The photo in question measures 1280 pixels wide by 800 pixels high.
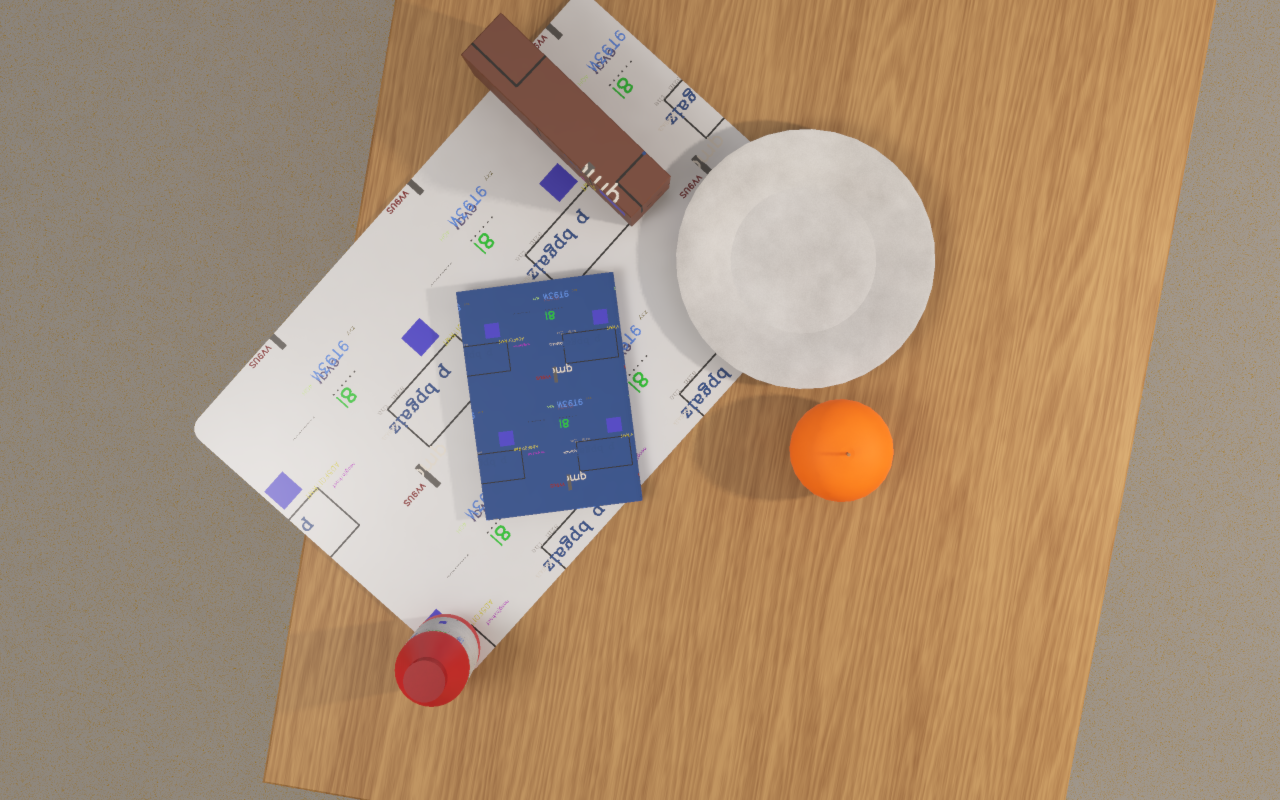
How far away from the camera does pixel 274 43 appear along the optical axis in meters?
1.879

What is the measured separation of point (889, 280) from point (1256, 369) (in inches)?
33.22

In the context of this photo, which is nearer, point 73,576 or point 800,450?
point 800,450

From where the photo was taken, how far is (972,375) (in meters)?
1.251

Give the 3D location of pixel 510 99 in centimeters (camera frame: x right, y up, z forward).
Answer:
(-9.3, 21.6, 115.1)

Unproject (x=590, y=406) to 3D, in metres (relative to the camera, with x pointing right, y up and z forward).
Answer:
(-0.038, -0.005, 1.236)

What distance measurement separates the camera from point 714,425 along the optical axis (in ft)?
4.114

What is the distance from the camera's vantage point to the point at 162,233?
1888 millimetres

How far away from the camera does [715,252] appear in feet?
4.058

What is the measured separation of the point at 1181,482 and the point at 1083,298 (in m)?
0.730

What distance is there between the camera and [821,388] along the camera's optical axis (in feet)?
4.109

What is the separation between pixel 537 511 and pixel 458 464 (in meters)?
0.074

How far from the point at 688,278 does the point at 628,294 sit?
0.169 feet

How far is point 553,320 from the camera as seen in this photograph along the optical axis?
1.234 metres

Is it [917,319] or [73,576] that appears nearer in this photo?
[917,319]

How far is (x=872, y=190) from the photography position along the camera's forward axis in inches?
48.50

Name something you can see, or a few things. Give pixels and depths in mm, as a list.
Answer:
- plate (805, 259): 1242 mm
- box (566, 119): 1151 mm
